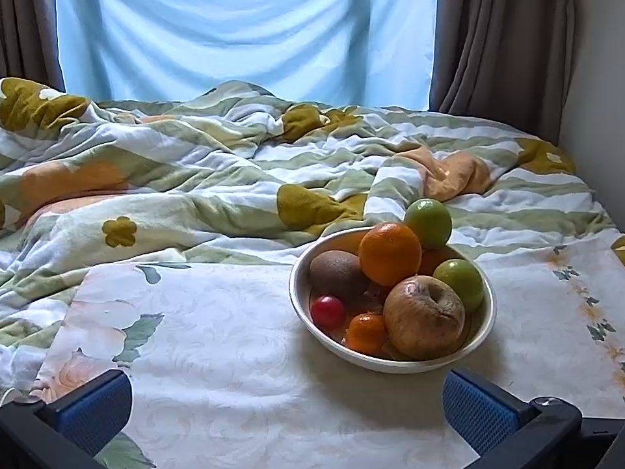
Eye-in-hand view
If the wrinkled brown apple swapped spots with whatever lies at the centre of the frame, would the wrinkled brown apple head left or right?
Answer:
left
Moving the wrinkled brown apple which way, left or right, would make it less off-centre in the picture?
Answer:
left
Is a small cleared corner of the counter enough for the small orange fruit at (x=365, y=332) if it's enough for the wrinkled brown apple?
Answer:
yes
